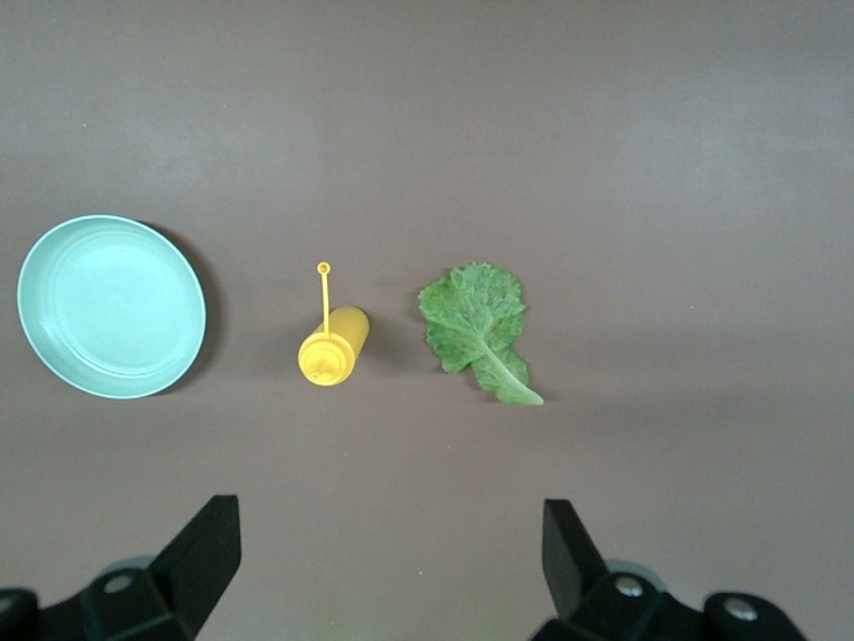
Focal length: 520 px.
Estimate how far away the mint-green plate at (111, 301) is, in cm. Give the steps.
Real size ≈ 20.0 cm
Edges: (42, 237), (181, 376)
Size in pixels = √((181 − 42)² + (376 − 237)²) = 197 px
Distance = focal length × real size / size in pixels = 520 × 20.0 / 197 = 52.8 cm
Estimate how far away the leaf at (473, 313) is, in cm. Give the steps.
Real size ≈ 13.9 cm
Edges: (465, 266), (487, 391)
Size in pixels = √((487 − 465)² + (391 − 266)²) = 127 px
Distance = focal length × real size / size in pixels = 520 × 13.9 / 127 = 56.9 cm
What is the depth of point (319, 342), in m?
0.424
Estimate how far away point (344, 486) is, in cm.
61.0
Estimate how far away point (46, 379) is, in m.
0.585
